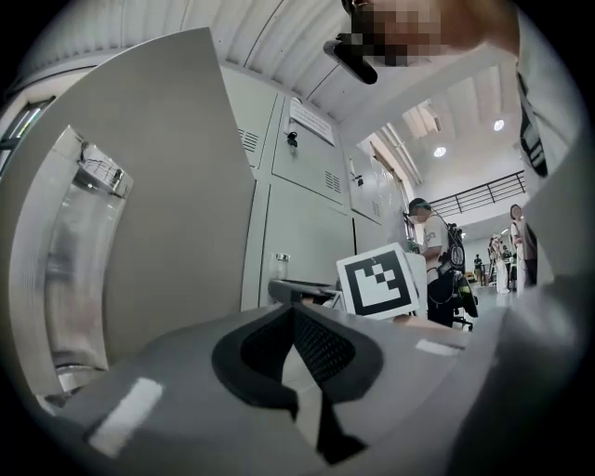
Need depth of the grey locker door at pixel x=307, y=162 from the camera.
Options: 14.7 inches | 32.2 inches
14.7 inches
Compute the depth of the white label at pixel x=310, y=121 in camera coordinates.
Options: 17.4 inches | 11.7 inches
17.4 inches
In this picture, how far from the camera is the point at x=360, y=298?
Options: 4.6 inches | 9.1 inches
4.6 inches
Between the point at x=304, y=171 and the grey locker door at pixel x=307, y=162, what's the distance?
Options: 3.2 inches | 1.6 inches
1.6 inches
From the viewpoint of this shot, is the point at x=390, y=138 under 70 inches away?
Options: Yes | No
No
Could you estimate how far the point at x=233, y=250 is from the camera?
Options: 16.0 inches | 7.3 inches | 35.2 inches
7.3 inches
